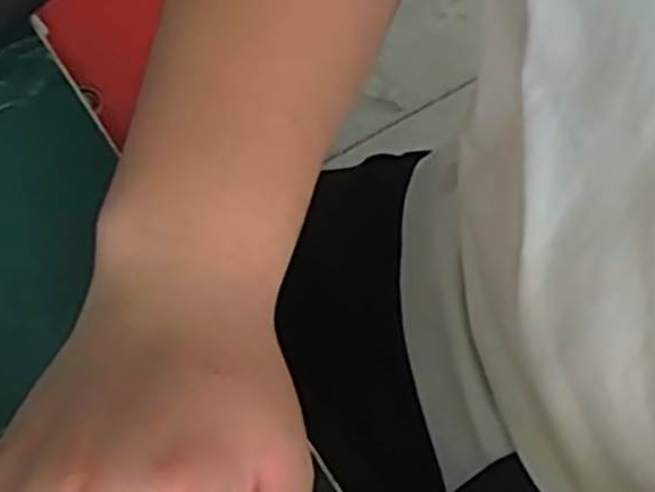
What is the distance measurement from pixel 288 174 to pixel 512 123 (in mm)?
79

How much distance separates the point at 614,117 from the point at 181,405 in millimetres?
143

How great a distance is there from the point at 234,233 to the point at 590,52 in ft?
0.397

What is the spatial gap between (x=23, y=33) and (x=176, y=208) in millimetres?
171

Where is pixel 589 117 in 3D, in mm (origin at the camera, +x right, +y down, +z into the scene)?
(74, -36, 239)

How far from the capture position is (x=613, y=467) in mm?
249

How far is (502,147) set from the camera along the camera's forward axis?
0.974 feet

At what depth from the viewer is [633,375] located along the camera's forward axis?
0.759 feet

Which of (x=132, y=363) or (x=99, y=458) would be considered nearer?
(x=99, y=458)

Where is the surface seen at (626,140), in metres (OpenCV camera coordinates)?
(0.081, -0.029, 0.228)

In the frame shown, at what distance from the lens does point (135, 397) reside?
24.1 cm

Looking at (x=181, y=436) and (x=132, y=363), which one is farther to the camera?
(x=132, y=363)

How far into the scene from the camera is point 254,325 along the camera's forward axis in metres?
0.272

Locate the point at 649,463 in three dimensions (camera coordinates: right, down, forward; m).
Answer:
(0.091, 0.061, 0.235)

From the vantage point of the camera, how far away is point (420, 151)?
1.680 feet

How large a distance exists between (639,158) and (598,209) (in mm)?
20

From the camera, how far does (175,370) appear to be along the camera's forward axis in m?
0.245

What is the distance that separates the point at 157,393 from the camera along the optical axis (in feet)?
0.786

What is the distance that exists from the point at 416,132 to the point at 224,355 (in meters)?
0.293

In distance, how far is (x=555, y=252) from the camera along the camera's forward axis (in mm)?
253
